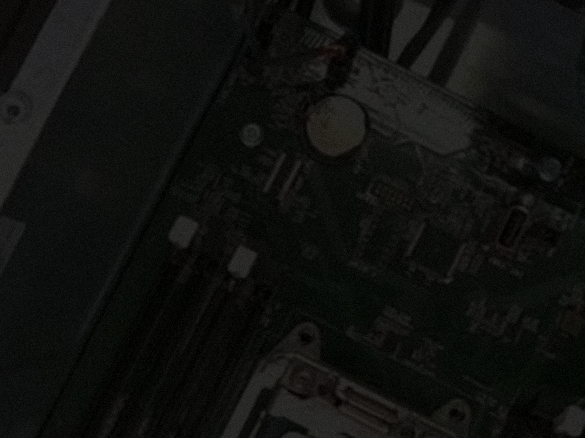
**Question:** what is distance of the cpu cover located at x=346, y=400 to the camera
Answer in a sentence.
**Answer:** From the lens, the cpu cover located at x=346, y=400 is about 24.3 centimetres away.

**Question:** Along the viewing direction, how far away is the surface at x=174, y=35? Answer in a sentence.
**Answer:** Along the camera's viewing axis, the surface at x=174, y=35 is 18.9 centimetres out.

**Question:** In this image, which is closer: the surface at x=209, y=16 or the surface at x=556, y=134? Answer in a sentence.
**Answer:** The surface at x=209, y=16 and the surface at x=556, y=134 differ in depth, and the closer of them is the surface at x=209, y=16.

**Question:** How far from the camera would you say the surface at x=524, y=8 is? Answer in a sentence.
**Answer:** Along the camera's viewing axis, the surface at x=524, y=8 is 28.3 centimetres out.

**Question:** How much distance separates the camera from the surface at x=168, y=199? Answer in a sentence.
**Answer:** Looking through the camera, the surface at x=168, y=199 is about 25.4 centimetres away.

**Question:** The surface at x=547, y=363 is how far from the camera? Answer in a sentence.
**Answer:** From the viewpoint of this photo, the surface at x=547, y=363 is 25.3 centimetres away.

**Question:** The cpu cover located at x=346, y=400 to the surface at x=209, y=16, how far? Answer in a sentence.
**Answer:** The estimated distance from the surface at x=209, y=16 to the cpu cover located at x=346, y=400 is 12.4 centimetres.

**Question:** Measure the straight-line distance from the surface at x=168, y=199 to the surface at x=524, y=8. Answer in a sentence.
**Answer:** Between the surface at x=168, y=199 and the surface at x=524, y=8, the distance is 14.5 centimetres.

